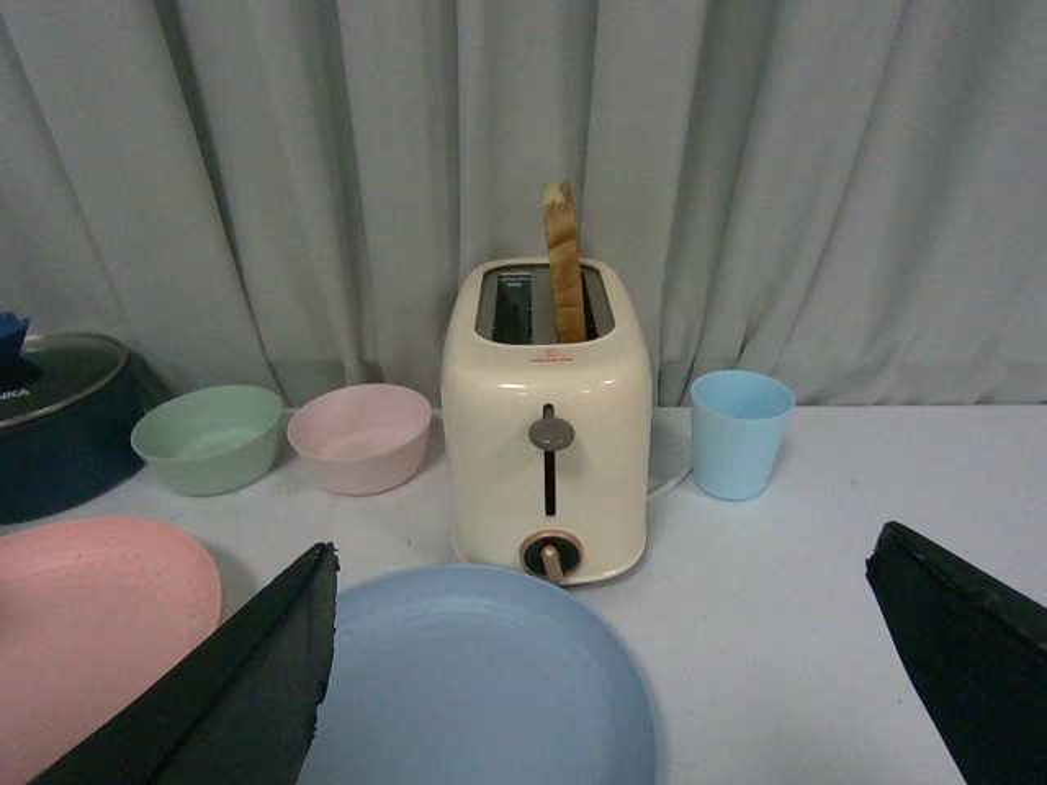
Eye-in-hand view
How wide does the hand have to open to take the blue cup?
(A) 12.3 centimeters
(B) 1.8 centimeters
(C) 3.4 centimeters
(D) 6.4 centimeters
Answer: (D) 6.4 centimeters
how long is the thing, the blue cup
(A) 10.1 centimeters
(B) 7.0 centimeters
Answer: (A) 10.1 centimeters
